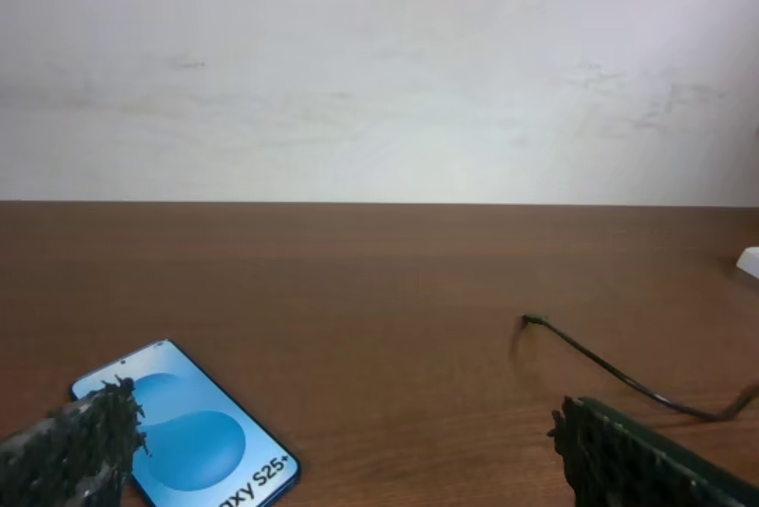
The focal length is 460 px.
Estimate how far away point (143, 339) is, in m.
0.371
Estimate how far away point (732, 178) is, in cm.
78.4
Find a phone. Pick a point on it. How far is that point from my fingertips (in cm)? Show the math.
Where the fingertips would meet: at (351, 417), depth ≈ 9.5 cm
Phone: at (216, 465), depth ≈ 27.1 cm
Ahead = object depth - fingertip depth = 27.1 - 9.5 = 17.6 cm
Right of the fingertips ≈ -8.2 cm
Down from the fingertips ≈ 9.1 cm
Total distance = √(ahead² + right² + down²) = √(17.6² + (-8.2)² + 9.1²) = 21.4 cm
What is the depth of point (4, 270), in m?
0.435
